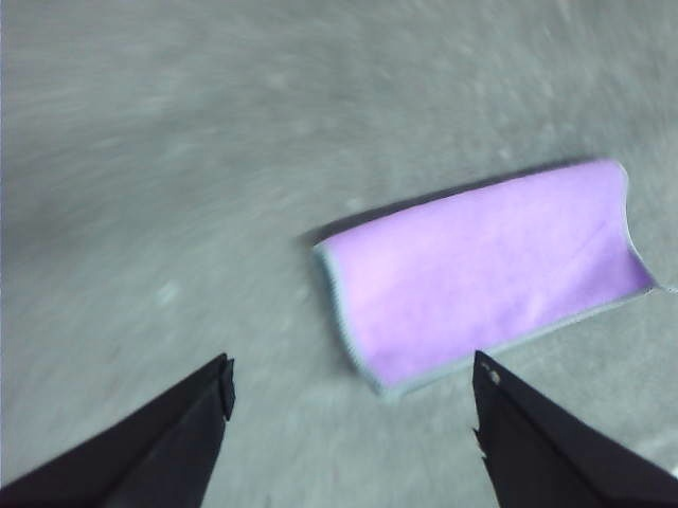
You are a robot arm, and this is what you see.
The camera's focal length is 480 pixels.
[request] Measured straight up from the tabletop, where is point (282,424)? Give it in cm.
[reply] 0 cm
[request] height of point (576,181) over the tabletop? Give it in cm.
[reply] 2 cm
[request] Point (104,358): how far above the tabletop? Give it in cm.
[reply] 0 cm
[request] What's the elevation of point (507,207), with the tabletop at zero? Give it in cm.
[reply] 2 cm
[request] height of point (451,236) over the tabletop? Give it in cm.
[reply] 2 cm
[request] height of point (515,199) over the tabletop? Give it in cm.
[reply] 2 cm
